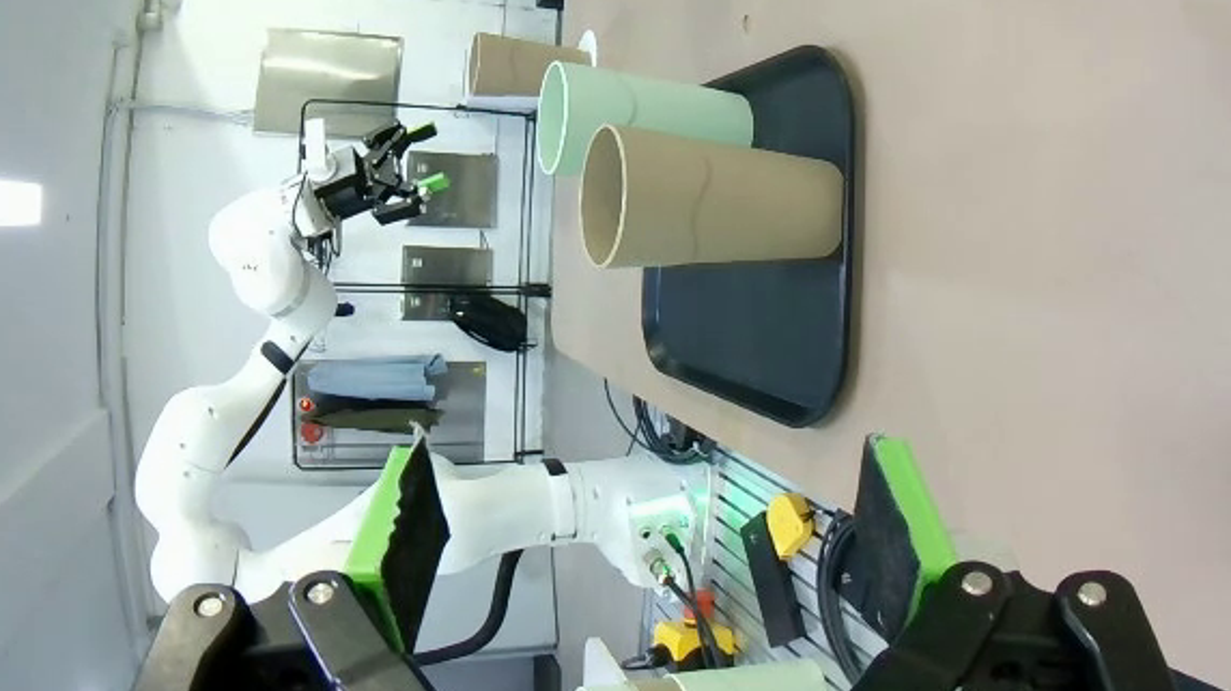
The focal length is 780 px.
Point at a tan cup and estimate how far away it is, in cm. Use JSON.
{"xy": [663, 199], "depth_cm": 43.1}
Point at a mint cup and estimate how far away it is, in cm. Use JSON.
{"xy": [582, 97], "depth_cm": 54.5}
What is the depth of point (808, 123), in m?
0.54
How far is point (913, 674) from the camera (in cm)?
7.8
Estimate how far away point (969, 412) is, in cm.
38.1
